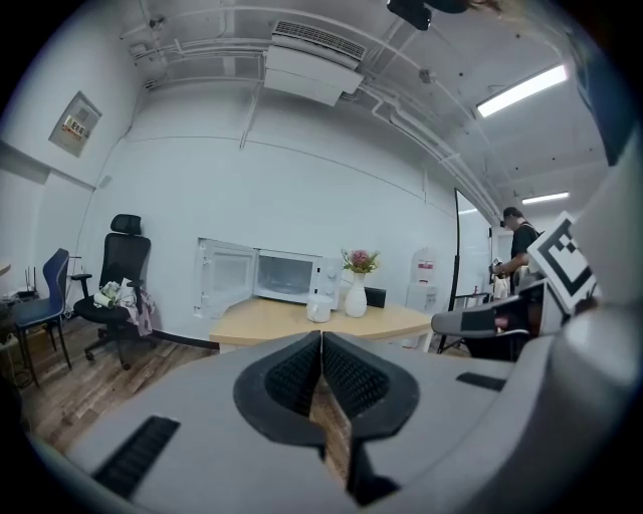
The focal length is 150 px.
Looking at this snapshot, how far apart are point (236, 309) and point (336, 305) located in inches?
16.99

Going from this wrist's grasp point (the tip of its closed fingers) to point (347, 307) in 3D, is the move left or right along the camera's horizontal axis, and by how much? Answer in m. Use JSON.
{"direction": "right", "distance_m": 0.115}

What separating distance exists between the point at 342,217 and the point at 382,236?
58.9cm

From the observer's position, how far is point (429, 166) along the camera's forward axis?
224.9cm

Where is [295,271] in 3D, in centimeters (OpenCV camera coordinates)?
(-16.3, 9.4, 99.7)

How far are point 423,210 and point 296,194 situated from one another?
2013mm

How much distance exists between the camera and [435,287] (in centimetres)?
174.8

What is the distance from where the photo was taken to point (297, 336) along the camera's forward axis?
9.7cm

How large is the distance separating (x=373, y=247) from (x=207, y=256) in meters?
1.663

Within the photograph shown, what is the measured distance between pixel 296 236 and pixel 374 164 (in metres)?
1.478

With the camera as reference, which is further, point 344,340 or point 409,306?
point 409,306

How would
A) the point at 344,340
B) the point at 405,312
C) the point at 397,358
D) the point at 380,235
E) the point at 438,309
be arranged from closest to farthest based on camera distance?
the point at 397,358 → the point at 344,340 → the point at 405,312 → the point at 380,235 → the point at 438,309

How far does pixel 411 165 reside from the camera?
6.806 feet

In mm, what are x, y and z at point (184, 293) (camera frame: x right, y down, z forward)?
(-1234, 329, 1087)

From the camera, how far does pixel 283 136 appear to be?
4.653 ft

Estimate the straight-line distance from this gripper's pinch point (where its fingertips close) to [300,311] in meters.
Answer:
0.577

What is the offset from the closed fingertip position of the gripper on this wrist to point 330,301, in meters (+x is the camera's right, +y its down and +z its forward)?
(0.029, 0.117, 0.458)

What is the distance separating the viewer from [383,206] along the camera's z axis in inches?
71.76

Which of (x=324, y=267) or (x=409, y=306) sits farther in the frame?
(x=409, y=306)

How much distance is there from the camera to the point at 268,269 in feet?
3.140

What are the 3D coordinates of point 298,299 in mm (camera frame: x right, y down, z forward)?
(-106, 208, 727)

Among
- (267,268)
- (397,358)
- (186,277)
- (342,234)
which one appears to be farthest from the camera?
(342,234)

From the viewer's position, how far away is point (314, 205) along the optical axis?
151.5 centimetres

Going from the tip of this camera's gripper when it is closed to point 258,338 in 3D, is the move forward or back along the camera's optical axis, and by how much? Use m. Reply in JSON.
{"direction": "forward", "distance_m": 0.263}

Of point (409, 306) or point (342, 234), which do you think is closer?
point (342, 234)

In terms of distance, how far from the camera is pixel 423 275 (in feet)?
5.885

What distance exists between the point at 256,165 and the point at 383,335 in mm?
1714
